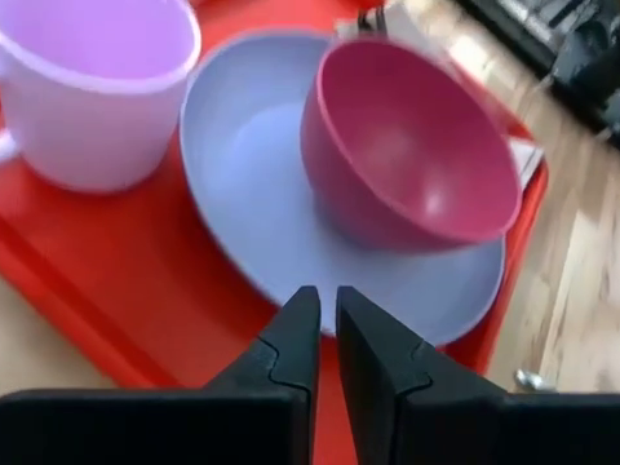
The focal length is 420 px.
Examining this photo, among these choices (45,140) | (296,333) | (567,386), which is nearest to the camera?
(296,333)

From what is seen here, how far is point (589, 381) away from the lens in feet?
1.155

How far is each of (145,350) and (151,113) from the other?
11.7 cm

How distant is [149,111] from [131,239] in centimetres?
8.2

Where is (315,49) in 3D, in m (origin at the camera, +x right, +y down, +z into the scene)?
(0.004, -0.148, 0.339)

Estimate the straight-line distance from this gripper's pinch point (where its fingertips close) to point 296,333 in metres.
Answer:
0.033

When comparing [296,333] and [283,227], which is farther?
[283,227]

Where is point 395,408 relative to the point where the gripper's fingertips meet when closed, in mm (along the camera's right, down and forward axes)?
(8, 8, -44)

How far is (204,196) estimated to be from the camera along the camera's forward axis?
0.249m

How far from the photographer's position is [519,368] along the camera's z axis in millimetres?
323

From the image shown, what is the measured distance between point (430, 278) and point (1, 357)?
0.260 m

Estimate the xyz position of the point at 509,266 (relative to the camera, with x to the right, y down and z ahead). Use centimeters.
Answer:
(15.9, 2.7, 33.9)

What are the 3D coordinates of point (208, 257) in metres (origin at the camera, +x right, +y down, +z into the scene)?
(-0.061, 0.015, 0.249)

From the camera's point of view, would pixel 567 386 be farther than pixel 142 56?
Yes

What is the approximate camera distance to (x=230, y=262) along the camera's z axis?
0.254 m

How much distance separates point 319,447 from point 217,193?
0.161 meters

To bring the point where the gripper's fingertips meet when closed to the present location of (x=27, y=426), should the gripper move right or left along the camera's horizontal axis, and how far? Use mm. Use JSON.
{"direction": "left", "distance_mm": 29}

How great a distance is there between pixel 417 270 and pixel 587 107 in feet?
1.464

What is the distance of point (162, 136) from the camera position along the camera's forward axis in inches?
8.30

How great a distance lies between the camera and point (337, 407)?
0.240 meters

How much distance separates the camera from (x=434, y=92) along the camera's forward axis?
0.304 m

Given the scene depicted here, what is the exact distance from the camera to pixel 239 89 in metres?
0.302

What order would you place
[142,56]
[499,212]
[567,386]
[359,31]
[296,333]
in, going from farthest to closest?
[359,31] > [567,386] > [499,212] > [142,56] > [296,333]

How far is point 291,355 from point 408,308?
0.732 feet

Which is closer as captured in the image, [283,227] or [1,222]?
[1,222]

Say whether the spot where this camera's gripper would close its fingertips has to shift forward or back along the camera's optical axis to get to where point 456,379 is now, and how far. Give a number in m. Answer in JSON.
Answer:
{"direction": "back", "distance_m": 0.047}

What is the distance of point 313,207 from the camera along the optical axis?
0.299m
